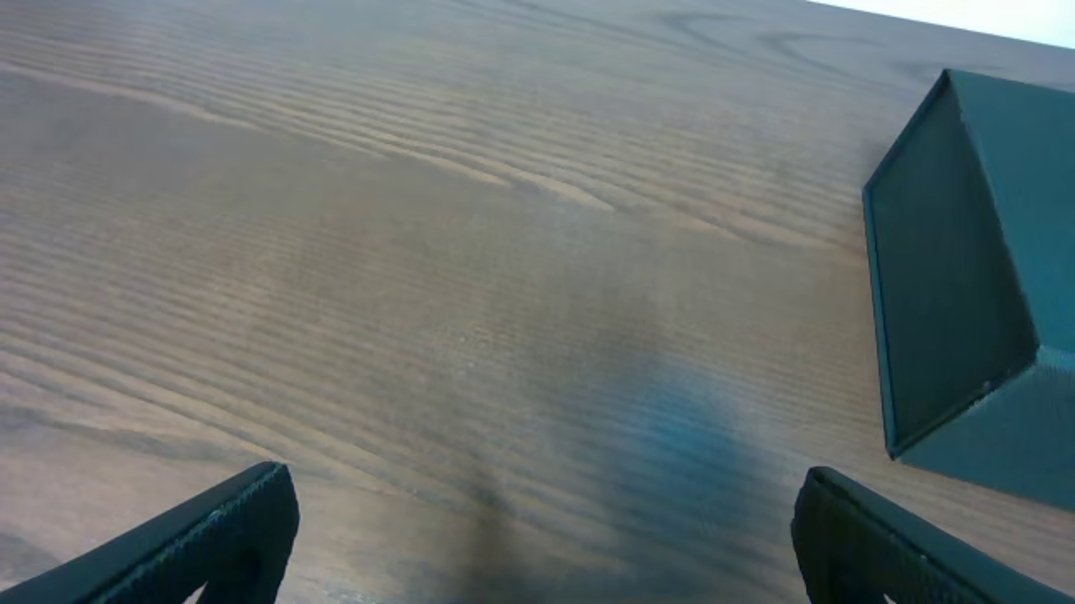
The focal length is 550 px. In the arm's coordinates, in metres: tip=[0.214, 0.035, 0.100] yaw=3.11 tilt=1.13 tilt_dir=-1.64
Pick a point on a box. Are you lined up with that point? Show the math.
Box: at (968, 193)
Where the gripper would land if lowered vertically: below the picture
Error right in the picture ≈ 0.183 m
Error up in the picture ≈ 0.145 m
Picture right, in the arm's axes = (cos(yaw), sin(yaw)) = (cos(3.11), sin(3.11)) = (-1.000, 0.032)
Picture up, in the arm's axes = (-sin(yaw), cos(yaw)) = (-0.032, -1.000)
Move = error right · picture right + error up · picture up = 0.183 · (-1.000, 0.032) + 0.145 · (-0.032, -1.000) = (-0.188, -0.139) m
Target = tip + move = (0.214, 0.035) + (-0.188, -0.139) = (0.026, -0.104) m
Distance to move = √((-0.188)² + (-0.139)²) = 0.234 m
Lined up (within 0.02 m)? 0.234 ≥ 0.02, so no
